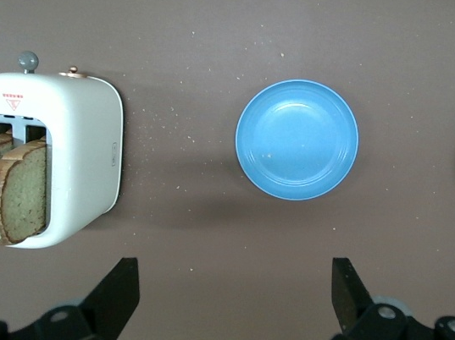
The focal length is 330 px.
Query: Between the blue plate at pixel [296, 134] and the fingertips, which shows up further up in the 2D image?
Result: The blue plate at pixel [296, 134] is further up in the 2D image.
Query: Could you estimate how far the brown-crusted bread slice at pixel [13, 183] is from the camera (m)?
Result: 0.346 m or so.
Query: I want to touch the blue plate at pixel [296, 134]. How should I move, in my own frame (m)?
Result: 0.076 m to the right, 0.038 m up and 0.388 m forward to get there.
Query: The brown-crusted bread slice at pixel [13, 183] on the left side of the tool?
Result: Yep.
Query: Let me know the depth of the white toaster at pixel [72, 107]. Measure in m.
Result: Somewhere near 0.402 m.
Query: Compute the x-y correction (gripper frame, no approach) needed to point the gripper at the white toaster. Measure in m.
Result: Translate 0.218 m to the left and 0.081 m up.
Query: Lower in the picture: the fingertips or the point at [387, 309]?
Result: In the picture, the point at [387, 309] appears lower than the fingertips.
